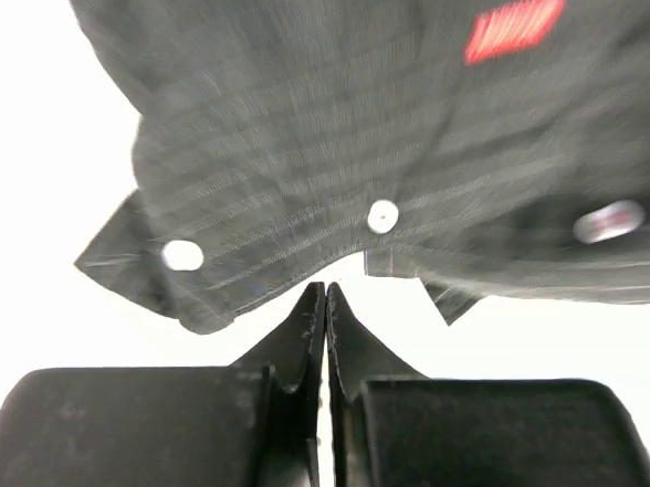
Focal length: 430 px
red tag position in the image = <514, 24>
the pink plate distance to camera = not in view
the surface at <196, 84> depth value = 0.165 m
